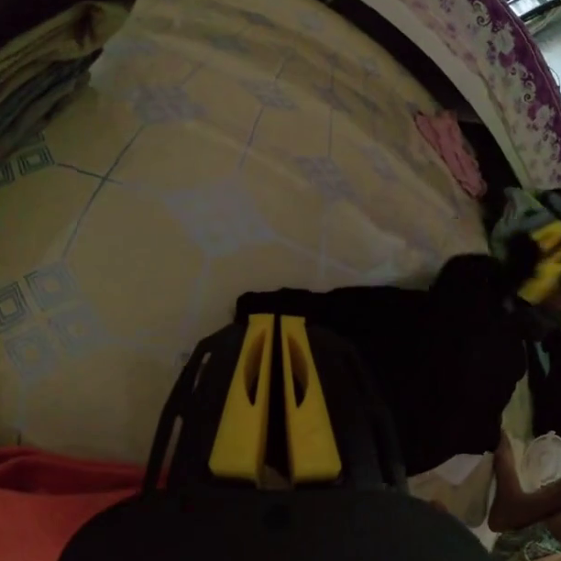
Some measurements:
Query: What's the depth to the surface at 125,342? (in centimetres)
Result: I'd say 18.8 centimetres.
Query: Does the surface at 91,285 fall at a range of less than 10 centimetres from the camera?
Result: nope
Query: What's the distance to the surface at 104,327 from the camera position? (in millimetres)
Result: Roughly 183 millimetres.
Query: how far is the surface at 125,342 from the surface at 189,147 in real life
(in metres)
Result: Looks like 0.235 metres.
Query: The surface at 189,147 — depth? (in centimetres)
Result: The depth is 28.4 centimetres.
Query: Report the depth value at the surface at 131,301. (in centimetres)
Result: I'd say 20.1 centimetres.
